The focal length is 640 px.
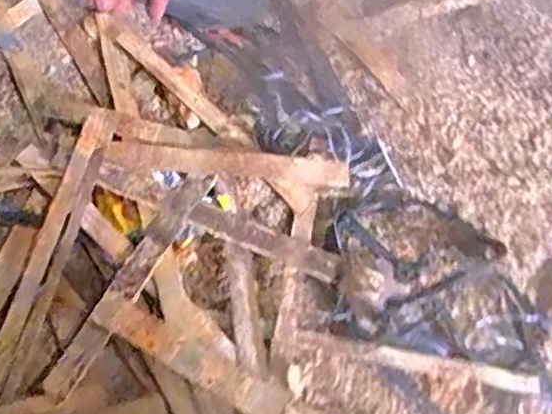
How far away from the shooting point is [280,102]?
2.700ft

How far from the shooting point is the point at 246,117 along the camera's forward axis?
794 millimetres

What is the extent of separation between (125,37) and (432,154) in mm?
423

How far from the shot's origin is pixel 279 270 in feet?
2.421

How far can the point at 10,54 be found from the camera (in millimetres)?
794

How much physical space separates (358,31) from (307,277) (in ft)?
1.219

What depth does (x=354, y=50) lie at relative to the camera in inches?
34.70

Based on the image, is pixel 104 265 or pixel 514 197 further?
pixel 514 197

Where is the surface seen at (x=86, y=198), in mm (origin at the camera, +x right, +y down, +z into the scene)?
(-215, -10, 710)

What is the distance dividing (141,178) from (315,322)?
26.0 cm

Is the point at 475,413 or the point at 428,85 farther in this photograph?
the point at 428,85

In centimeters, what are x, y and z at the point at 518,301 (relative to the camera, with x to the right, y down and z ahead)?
(27.6, 10.8, 76.5)

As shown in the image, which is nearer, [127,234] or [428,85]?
[127,234]

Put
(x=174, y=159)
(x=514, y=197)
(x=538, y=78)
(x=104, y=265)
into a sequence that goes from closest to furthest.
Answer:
(x=104, y=265), (x=174, y=159), (x=514, y=197), (x=538, y=78)

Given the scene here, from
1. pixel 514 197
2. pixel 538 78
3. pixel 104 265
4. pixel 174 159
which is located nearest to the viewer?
pixel 104 265

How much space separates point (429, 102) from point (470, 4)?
0.561 ft

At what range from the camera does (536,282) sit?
31.65 inches

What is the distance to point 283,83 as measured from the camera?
837 mm

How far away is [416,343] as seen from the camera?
0.732 meters

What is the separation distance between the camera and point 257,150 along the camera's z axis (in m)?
0.768

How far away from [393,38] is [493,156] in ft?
0.697

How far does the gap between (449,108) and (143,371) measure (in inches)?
20.85

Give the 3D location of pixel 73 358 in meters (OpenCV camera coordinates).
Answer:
(-0.210, 0.157, 0.651)
